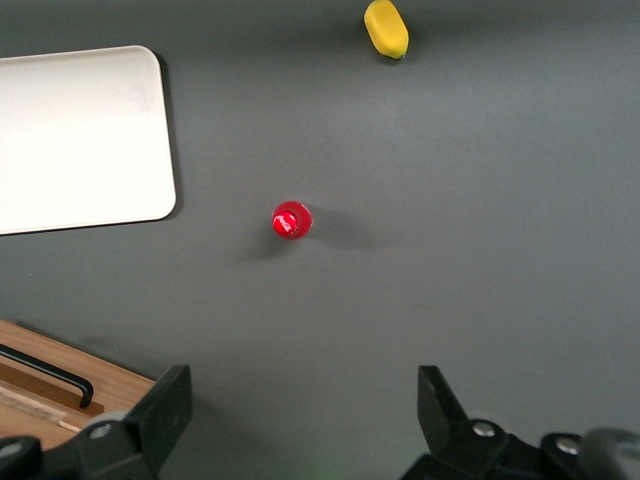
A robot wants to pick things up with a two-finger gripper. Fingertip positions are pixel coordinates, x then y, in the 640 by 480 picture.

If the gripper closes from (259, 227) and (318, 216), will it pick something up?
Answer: Yes

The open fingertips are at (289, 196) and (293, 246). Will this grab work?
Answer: Yes

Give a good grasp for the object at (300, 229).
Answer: [[285, 198], [298, 243]]

